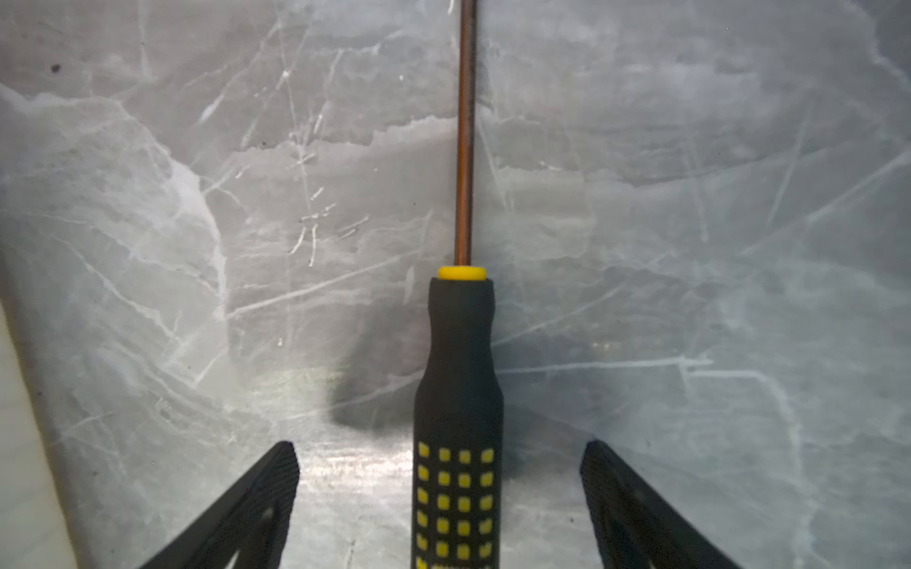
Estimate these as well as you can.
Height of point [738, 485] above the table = 0.0 cm
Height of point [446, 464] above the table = 2.4 cm
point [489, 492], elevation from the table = 2.3 cm
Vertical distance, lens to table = 10.0 cm
